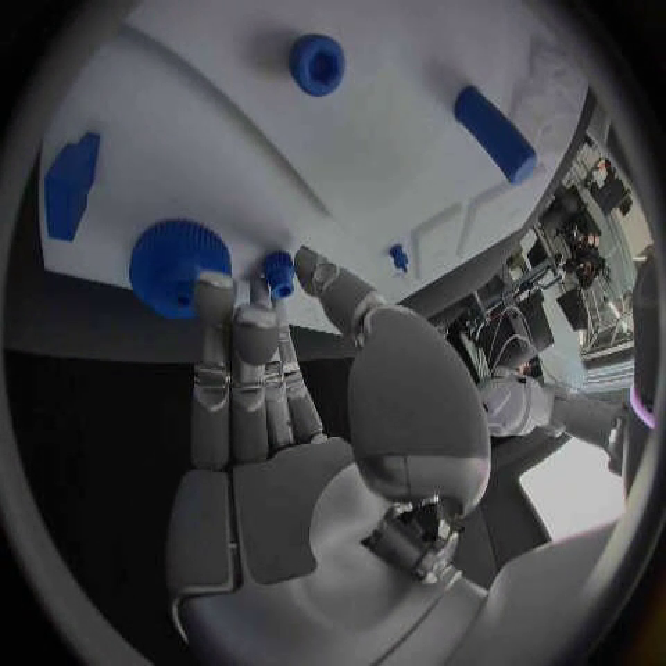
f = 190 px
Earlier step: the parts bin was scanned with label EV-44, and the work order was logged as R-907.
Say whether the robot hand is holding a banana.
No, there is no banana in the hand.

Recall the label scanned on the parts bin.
EV-44

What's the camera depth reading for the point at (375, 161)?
7.5 centimeters.

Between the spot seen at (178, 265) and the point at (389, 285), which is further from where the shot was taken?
The point at (389, 285).

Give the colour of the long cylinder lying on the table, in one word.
Blue

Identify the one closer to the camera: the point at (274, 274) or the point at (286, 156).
The point at (286, 156).

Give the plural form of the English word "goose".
Geese

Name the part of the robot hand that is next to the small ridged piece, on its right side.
The thumb

